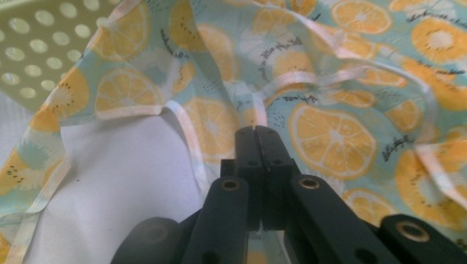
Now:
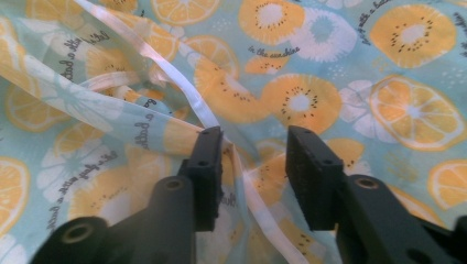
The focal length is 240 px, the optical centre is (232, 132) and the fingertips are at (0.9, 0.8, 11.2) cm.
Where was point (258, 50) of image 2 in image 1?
[425, 64]
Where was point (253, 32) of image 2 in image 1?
[423, 50]
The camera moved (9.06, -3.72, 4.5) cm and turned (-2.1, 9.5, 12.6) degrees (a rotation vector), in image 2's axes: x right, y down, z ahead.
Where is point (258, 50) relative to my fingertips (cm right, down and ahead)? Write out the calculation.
In image 1: (425, 64)
Lens distortion: small
Without the rotation = (425, 64) rotated by (2.1, -9.5, -12.6) degrees = (351, 29)
Parallax in x = 351 - 258 = 93 px
Pixels from centre = 351 - 232 = 119 px
Depth = (focal length * move right - pixels from centre * move ahead) / parallax = (240 * 9.06 - 119 * 4.5) / 93 = (2174.4 - 535.5) / 93 = 1638.9 / 93 = 17.6 cm
Right of the camera = (x - centre x) * depth / focal length = (258 - 232) * 17.6 / 240 = 1.9 cm
Down from the camera = (y - centre y) * depth / focal length = (50 - 132) * 17.6 / 240 = -6.0 cm
From the fingertips = (right, down, depth) - fingertips = (1.9, -6.0, 17.6) - (0.9, 0.8, 11.2) = (1.0, -6.8, 6.4) cm
Is that point where the fingertips would close? no
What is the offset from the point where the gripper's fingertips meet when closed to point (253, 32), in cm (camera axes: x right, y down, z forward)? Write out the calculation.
In image 1: (423, 50)
Lens distortion: small
Without the rotation = (423, 50) rotated by (2.1, -9.5, -12.6) degrees = (347, 17)
Parallax in x = 347 - 253 = 94 px
Pixels from centre = 347 - 232 = 115 px
Depth = (focal length * move right - pixels from centre * move ahead) / parallax = (240 * 9.06 - 115 * 4.5) / 94 = (2174.4 - 517.5) / 94 = 1656.9 / 94 = 17.6 cm
Right of the camera = (x - centre x) * depth / focal length = (253 - 232) * 17.6 / 240 = 1.5 cm
Down from the camera = (y - centre y) * depth / focal length = (32 - 132) * 17.6 / 240 = -7.3 cm
From the fingertips = (right, down, depth) - fingertips = (1.5, -7.3, 17.6) - (0.9, 0.8, 11.2) = (0.6, -8.1, 6.4) cm
Is that point where the fingertips would close? no
